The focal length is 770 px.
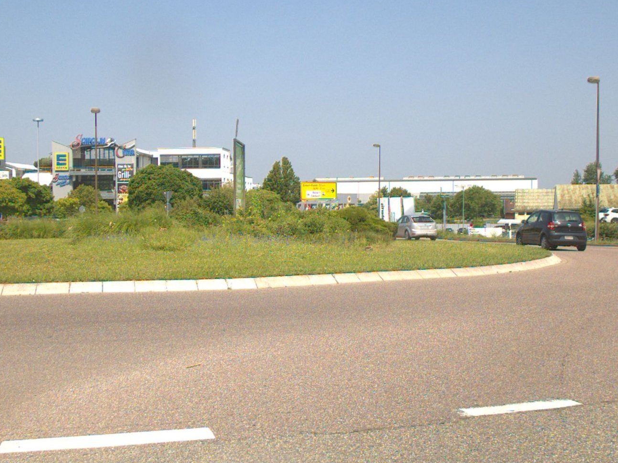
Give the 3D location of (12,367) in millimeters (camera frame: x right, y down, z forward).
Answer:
(-2763, 1206, 7132)

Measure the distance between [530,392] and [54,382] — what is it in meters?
3.99

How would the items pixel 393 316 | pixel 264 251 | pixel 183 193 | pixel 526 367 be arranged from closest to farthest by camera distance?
pixel 526 367
pixel 393 316
pixel 264 251
pixel 183 193

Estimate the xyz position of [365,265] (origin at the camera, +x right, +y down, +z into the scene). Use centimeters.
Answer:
(109, 62, 1495)

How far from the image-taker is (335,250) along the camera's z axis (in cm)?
1908

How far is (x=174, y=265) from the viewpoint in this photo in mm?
14487

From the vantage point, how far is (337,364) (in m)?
7.26

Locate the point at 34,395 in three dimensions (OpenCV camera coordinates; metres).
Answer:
(-2.19, 1.25, 6.09)

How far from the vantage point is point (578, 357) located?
25.2ft

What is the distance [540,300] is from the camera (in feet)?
38.3

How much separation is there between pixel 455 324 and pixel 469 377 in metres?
2.70

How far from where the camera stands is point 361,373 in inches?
274

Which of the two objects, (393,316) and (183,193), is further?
(183,193)

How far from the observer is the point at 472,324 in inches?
375

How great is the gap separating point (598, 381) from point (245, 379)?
10.0ft

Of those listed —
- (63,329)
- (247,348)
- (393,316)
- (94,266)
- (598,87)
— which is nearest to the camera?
(247,348)

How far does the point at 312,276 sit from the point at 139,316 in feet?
15.0

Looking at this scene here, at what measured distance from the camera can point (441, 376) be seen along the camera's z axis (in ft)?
22.6

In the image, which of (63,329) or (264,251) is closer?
(63,329)

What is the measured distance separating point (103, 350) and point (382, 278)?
741 cm

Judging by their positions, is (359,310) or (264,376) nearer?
(264,376)

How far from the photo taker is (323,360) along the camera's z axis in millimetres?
7406

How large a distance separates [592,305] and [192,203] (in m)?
48.9
